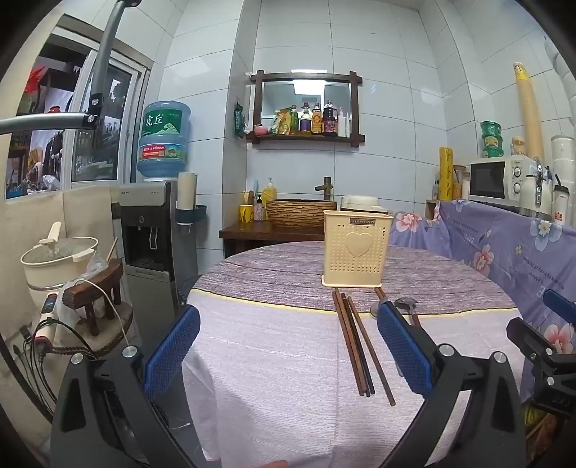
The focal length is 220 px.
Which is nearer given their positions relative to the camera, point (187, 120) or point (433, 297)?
point (433, 297)

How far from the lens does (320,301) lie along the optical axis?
388 mm

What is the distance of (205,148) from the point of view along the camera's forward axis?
102.5cm

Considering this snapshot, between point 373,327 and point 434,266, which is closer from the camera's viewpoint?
point 373,327

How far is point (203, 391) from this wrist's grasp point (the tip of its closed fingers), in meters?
0.16

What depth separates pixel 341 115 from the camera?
3.967 ft

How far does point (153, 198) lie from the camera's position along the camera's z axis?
2.667 ft

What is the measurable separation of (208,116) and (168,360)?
1.22 metres

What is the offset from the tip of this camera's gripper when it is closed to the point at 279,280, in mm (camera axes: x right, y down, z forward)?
(-19, 50, 352)

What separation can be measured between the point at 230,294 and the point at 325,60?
1.65 metres

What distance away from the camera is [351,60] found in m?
1.15

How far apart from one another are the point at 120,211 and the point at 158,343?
1.11 m

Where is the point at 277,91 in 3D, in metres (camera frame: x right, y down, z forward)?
(-0.078, -1.044, 1.280)

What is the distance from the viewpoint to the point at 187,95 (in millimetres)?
960

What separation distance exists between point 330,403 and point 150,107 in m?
1.22

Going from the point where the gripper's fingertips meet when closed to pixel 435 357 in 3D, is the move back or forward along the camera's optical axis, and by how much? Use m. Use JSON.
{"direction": "back", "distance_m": 0.073}

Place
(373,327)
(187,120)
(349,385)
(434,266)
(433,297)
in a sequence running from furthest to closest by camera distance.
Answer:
1. (187,120)
2. (434,266)
3. (433,297)
4. (373,327)
5. (349,385)

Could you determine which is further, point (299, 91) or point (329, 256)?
point (299, 91)

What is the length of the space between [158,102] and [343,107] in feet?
3.73

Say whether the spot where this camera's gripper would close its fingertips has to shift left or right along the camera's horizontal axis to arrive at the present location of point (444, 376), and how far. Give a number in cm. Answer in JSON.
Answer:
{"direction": "right", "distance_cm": 5.0}

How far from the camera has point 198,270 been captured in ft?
3.88

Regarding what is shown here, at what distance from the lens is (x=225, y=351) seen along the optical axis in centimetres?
25.0

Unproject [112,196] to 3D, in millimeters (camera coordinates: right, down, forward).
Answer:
(-860, -220, 809)

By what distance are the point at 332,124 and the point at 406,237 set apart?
2.600 feet

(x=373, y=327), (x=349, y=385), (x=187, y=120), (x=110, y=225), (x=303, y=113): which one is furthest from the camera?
(x=303, y=113)

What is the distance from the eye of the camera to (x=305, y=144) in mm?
1348

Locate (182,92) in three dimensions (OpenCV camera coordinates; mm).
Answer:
(-615, -868, 957)
